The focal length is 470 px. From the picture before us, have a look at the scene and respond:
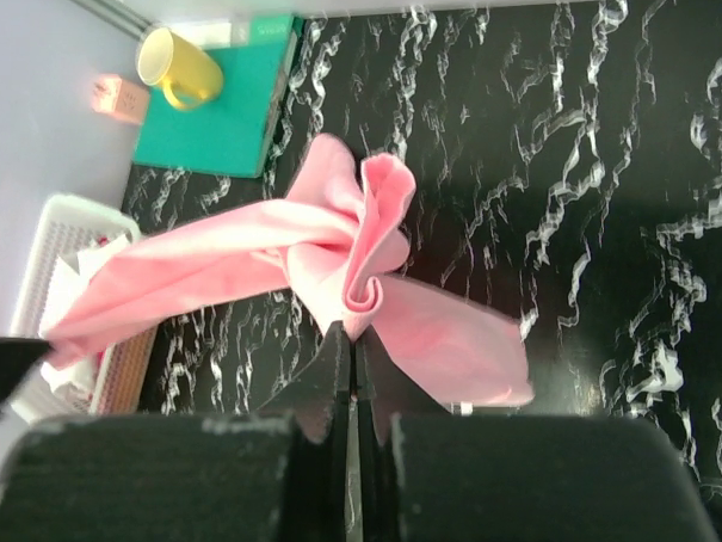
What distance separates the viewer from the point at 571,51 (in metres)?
0.48

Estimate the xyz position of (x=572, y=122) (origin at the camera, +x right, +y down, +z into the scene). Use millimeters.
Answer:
(216, -152, 476)

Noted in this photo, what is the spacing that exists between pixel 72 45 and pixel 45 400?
0.57m

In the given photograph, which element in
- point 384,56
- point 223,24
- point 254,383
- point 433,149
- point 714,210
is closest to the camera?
point 714,210

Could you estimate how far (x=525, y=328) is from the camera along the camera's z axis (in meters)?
0.48

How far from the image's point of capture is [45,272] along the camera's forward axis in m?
0.77

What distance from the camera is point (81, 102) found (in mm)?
776

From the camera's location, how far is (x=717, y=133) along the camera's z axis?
415 millimetres

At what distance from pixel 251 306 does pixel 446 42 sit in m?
0.42

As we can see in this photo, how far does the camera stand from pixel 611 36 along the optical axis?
467 mm

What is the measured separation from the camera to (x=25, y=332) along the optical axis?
765 millimetres

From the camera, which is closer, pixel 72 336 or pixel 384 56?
pixel 72 336

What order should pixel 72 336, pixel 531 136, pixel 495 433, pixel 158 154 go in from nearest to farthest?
pixel 495 433 < pixel 72 336 < pixel 531 136 < pixel 158 154

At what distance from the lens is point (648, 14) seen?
1.486ft

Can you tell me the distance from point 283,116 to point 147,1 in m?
0.32

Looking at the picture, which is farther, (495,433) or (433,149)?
(433,149)

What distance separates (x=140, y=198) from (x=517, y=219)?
0.63 metres

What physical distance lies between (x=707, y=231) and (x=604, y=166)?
10.6 centimetres

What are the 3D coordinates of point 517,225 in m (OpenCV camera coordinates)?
(0.164, -0.048, 0.492)

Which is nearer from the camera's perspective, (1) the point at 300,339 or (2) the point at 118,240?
(1) the point at 300,339

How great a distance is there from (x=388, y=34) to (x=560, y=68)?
8.81 inches

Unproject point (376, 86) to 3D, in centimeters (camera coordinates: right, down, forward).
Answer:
(2.0, -23.5, 59.5)

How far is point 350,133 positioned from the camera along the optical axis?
607 mm
